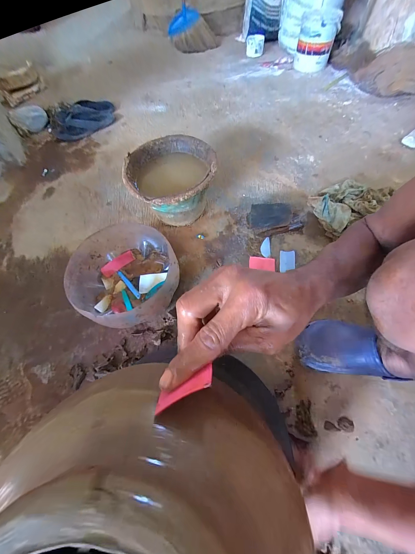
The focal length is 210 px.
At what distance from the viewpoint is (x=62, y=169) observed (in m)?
0.86

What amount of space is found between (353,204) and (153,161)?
593mm

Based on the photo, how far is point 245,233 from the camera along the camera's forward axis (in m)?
0.64

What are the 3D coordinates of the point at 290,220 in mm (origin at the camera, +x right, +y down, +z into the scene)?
(250, -174, 627)

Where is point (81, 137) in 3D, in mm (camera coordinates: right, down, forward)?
(-559, -626, 935)

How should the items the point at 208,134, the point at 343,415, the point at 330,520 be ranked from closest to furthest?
1. the point at 330,520
2. the point at 343,415
3. the point at 208,134

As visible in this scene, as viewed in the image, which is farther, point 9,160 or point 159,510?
point 9,160

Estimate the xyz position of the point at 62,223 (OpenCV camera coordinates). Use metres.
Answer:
(-0.481, -0.182, 0.717)

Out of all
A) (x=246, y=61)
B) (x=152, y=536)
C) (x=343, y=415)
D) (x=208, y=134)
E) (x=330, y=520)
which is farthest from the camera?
(x=246, y=61)

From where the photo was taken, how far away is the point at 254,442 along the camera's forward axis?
159 millimetres

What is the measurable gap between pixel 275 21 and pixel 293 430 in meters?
1.87

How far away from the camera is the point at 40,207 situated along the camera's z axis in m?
0.79

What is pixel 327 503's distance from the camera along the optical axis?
280 millimetres

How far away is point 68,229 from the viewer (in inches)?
28.02

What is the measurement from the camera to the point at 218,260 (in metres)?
0.61

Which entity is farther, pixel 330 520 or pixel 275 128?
pixel 275 128

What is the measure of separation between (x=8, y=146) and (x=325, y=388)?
1331mm

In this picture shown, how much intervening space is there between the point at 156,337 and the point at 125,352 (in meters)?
0.08

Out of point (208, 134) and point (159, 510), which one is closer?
point (159, 510)

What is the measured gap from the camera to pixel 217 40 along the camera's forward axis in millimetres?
1485

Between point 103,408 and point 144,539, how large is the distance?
85 millimetres

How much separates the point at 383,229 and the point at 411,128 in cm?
87.4

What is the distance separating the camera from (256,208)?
0.60m
